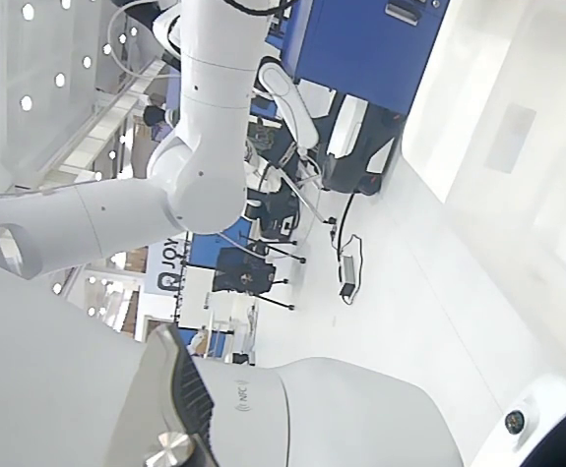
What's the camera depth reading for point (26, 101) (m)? 6.17
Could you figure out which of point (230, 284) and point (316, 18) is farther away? point (230, 284)
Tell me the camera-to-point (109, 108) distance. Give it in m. 6.89
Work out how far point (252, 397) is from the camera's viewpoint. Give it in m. 0.43
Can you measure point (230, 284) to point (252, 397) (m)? 2.77
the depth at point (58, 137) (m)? 6.76
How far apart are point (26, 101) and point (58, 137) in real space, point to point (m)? 0.66
